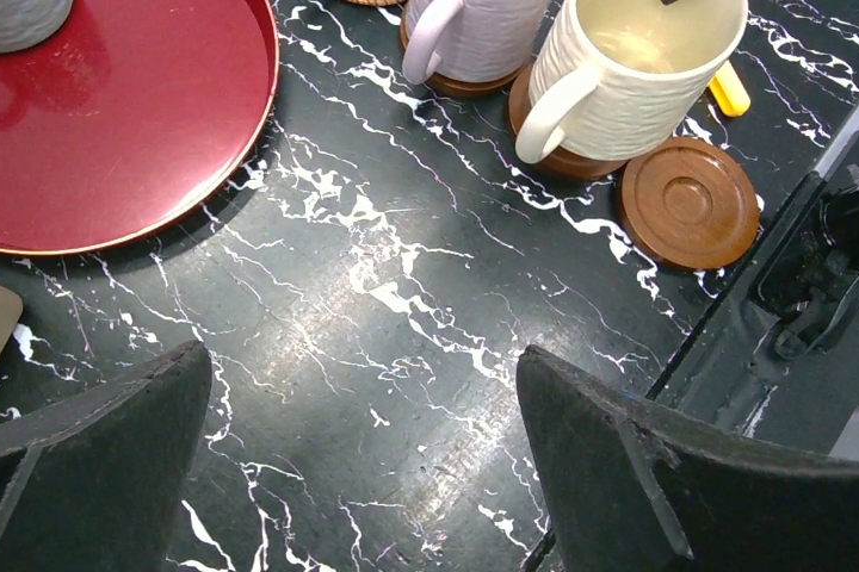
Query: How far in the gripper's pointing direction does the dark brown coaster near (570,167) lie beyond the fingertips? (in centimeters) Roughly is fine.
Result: About 23 centimeters.
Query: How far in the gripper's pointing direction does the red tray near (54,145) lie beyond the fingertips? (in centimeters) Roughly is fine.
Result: About 24 centimeters.
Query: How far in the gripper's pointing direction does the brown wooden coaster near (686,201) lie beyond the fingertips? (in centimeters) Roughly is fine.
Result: About 23 centimeters.
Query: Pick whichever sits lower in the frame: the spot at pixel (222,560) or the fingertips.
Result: The spot at pixel (222,560).
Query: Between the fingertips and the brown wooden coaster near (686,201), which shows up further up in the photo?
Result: The brown wooden coaster near (686,201).
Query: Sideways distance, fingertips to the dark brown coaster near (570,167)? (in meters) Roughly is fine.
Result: Right 0.15 meters.
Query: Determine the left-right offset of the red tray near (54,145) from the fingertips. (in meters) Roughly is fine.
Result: Left 0.23 meters.
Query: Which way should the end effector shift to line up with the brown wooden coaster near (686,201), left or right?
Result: Right.
